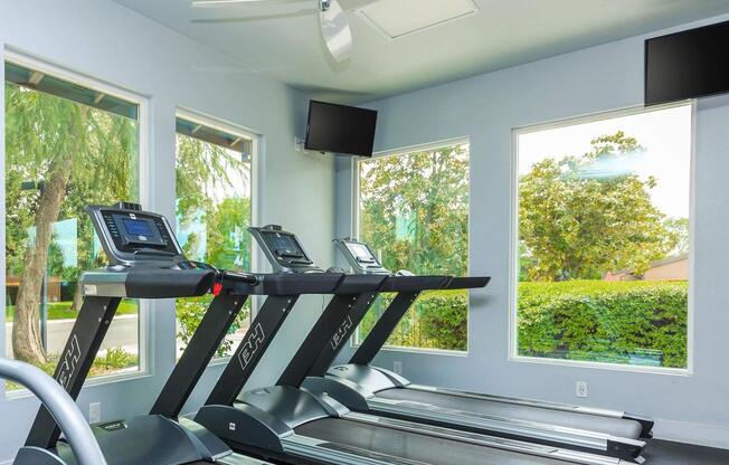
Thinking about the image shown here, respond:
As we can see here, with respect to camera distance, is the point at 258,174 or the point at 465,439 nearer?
the point at 465,439

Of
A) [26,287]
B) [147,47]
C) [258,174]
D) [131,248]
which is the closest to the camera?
[131,248]

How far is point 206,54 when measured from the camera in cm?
435

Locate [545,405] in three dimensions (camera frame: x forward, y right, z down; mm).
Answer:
(3820, 1360, 1301)

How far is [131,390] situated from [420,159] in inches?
135

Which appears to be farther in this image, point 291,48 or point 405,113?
point 405,113

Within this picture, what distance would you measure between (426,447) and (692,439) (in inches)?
82.1

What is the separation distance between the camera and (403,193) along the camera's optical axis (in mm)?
5500

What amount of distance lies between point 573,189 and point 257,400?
3160mm

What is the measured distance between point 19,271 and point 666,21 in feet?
16.0

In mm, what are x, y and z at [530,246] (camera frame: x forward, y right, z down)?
(4609, 1509, 127)

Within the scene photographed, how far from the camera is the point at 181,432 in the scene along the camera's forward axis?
2.73m

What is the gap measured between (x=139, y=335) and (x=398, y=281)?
202 centimetres

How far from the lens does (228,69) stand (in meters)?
4.54

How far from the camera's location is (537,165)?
183 inches

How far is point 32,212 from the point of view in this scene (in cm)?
327

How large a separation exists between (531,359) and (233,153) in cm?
331

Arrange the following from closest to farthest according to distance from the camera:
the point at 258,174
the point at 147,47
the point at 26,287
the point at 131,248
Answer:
the point at 131,248 < the point at 26,287 < the point at 147,47 < the point at 258,174

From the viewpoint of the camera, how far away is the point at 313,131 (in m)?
5.10

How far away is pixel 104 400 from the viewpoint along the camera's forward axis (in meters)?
3.46

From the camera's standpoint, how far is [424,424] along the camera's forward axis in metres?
3.67

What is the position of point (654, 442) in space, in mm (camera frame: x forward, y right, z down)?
(3723, 2129, 1539)

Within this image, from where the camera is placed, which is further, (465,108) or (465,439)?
(465,108)
